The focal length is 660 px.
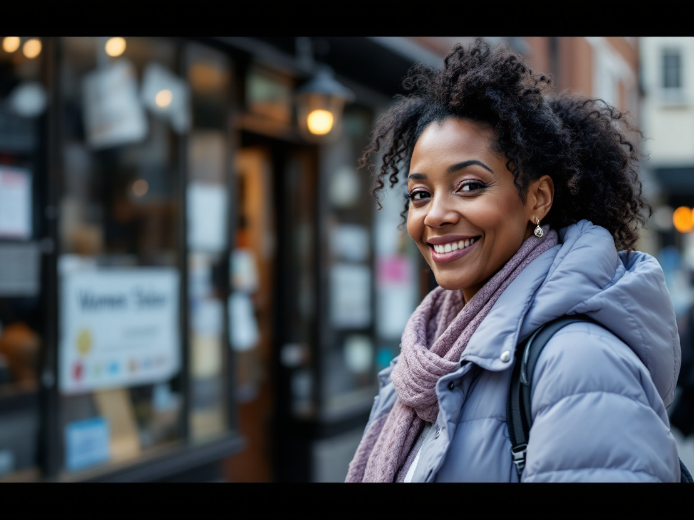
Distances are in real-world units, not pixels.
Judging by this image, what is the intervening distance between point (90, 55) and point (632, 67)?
686 inches

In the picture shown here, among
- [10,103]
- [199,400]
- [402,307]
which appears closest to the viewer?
[10,103]

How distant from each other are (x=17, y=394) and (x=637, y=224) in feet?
11.2

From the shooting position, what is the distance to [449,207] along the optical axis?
1.71m

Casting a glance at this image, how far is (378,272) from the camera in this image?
7174 millimetres

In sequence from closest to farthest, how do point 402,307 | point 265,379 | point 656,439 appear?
point 656,439, point 265,379, point 402,307

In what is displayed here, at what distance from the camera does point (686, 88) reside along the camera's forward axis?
21.3 metres

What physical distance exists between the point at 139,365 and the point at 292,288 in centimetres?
218

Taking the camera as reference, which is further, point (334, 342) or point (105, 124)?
point (334, 342)

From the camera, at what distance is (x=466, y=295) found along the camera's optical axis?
1.90 meters

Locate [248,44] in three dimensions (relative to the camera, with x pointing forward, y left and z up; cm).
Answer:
(513, 77, 169)

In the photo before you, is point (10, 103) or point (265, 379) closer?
point (10, 103)

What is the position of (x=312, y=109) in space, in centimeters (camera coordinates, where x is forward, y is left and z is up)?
(533, 28, 122)

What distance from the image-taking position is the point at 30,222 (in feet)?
12.6

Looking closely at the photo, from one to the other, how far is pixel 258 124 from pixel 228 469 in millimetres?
2993

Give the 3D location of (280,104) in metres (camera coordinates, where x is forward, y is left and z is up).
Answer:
(5.76, 0.58, 1.37)

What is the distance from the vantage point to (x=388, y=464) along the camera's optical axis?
1.75m

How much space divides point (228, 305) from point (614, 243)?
3.67m

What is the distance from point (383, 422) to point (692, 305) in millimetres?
4069

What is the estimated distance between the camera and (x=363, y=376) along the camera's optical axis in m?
6.93

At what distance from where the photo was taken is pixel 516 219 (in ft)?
5.63

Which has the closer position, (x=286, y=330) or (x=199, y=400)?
(x=199, y=400)

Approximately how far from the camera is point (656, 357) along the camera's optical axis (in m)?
1.50
